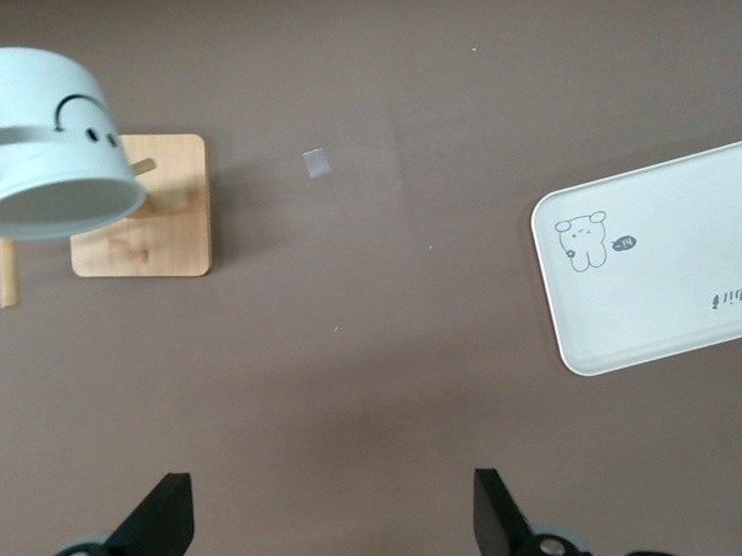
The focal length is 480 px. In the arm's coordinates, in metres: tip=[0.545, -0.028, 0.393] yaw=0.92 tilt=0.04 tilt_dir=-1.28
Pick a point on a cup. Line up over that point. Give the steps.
Cup: pixel (43, 148)
Where the gripper would land: (366, 312)
Error right in the image ~ -0.175 m
Error up in the image ~ 0.139 m
Image right, in the arm's axes = (cos(yaw), sin(yaw)) = (cos(0.92), sin(0.92)) = (0.606, 0.796)
Image up, in the arm's axes = (-sin(yaw), cos(yaw)) = (-0.796, 0.606)
Move = error right * image right + error up * image up = -0.175 * (0.606, 0.796) + 0.139 * (-0.796, 0.606) = (-0.217, -0.055) m
Goal = tip + move = (0.545, -0.028) + (-0.217, -0.055) = (0.328, -0.083) m
Length of the move = sqrt((-0.217)**2 + (-0.055)**2) = 0.224 m
Lined up to begin with (within 0.02 m)? 0.224 >= 0.02, so no
